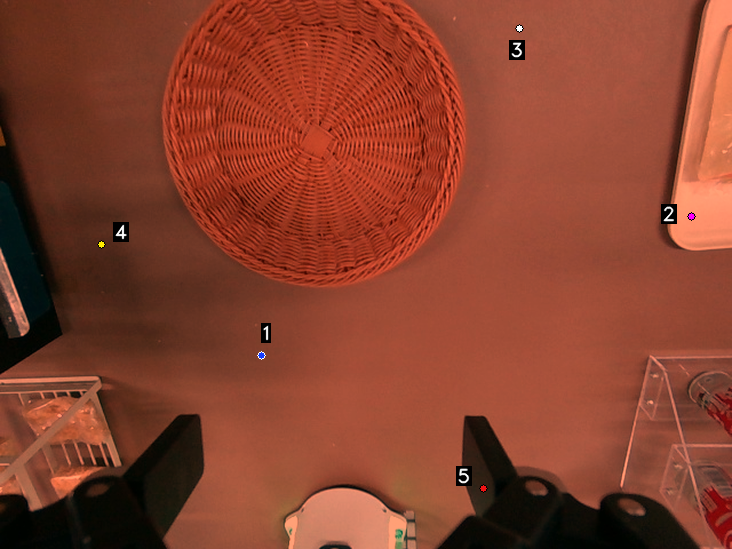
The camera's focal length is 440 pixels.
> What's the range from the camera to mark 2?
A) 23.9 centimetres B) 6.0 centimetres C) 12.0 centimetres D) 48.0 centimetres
D
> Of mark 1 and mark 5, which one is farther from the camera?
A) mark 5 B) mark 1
B
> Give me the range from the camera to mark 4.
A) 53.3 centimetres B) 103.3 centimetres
A
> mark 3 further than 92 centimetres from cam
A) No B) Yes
A
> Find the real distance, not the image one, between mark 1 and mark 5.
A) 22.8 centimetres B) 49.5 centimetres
B
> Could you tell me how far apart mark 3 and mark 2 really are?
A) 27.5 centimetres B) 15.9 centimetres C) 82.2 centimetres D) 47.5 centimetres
A
